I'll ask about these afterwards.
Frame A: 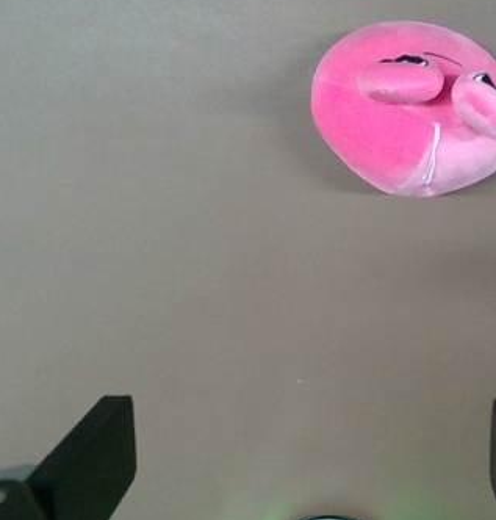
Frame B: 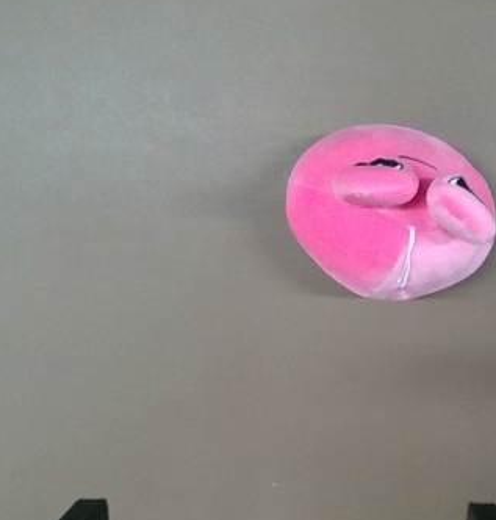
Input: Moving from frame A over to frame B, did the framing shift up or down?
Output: Up
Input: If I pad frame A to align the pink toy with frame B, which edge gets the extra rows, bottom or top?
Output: Top
